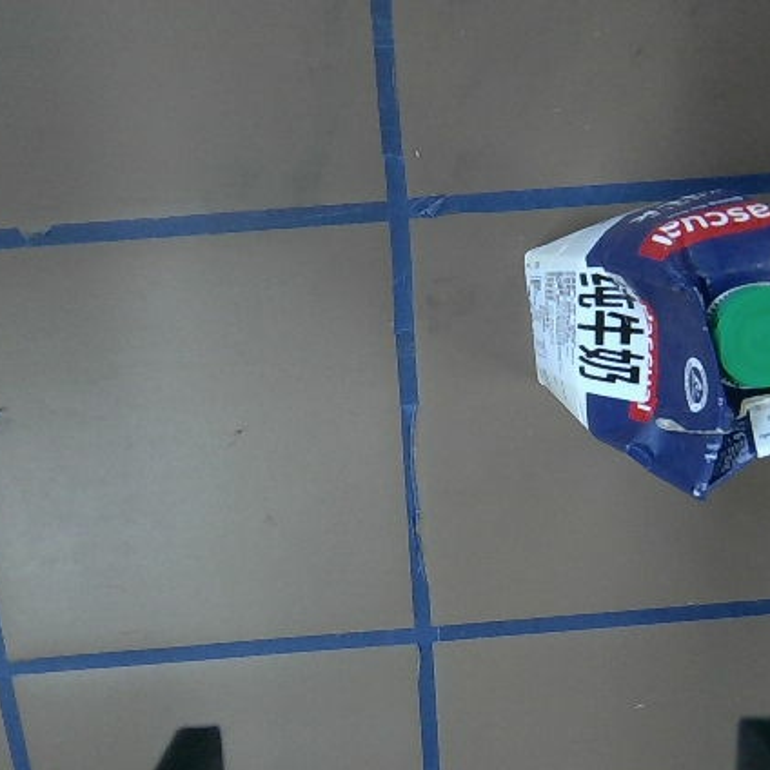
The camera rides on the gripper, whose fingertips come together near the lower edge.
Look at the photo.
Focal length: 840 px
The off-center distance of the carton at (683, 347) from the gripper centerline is 7.5 cm to the right.
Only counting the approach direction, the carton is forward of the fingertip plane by 12.2 cm.
